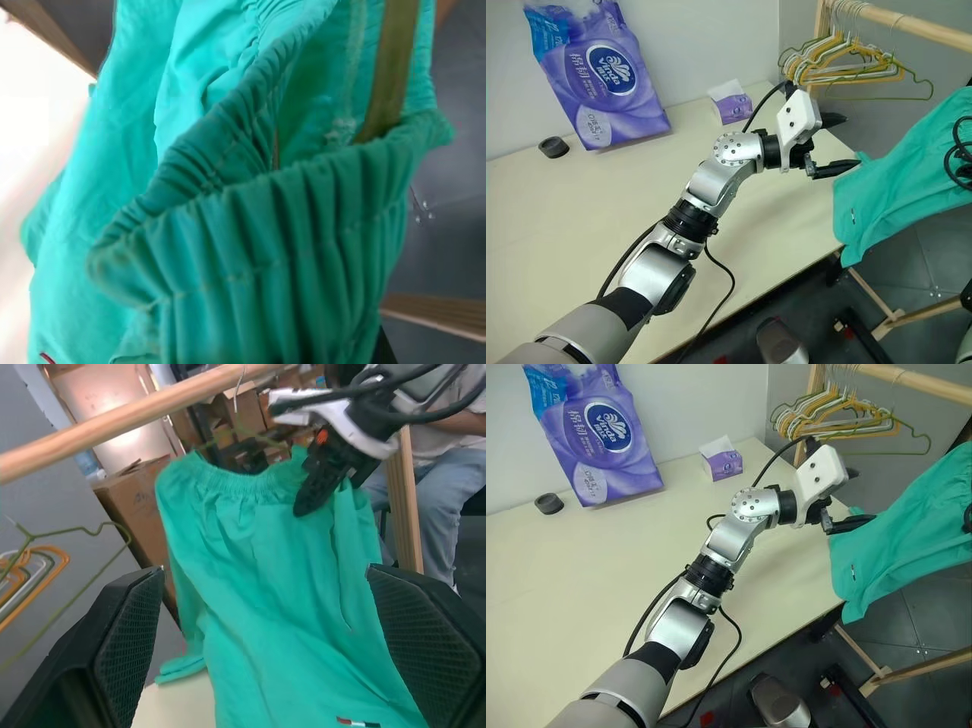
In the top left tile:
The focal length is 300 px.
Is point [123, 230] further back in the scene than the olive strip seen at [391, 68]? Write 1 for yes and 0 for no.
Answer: 0
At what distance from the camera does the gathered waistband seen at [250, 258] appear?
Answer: It's 7 centimeters away.
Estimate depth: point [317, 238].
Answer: Approximately 7 centimeters.
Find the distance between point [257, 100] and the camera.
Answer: It's roughly 9 centimeters from the lens.
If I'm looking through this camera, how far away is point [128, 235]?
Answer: Estimated at 7 centimeters.
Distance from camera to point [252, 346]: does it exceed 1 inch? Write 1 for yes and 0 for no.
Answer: 1
